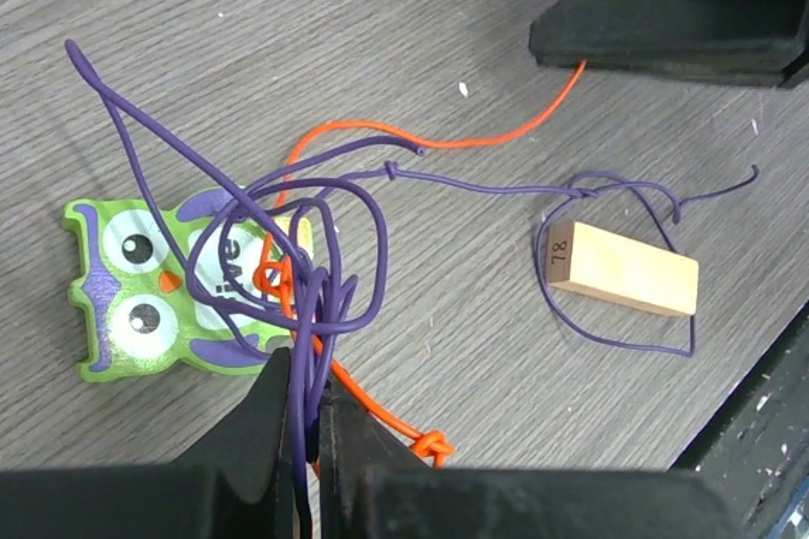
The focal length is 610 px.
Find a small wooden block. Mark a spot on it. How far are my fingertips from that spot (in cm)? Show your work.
Where the fingertips would meet: pixel (312, 378), depth: about 14.9 cm
Small wooden block: pixel (606, 266), depth: about 24.3 cm
Forward = object depth - fingertip depth = 24.3 - 14.9 = 9.4 cm
Right of the fingertips: about 11.5 cm
Down from the fingertips: about -3.3 cm
Distance = sqrt(forward^2 + right^2 + down^2) = sqrt(9.4^2 + 11.5^2 + (-3.3)^2) = 15.2 cm
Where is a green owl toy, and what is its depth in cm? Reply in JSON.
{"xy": [152, 328], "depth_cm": 16.4}
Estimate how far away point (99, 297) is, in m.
0.159
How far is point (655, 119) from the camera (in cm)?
28.2
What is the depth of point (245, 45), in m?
0.200
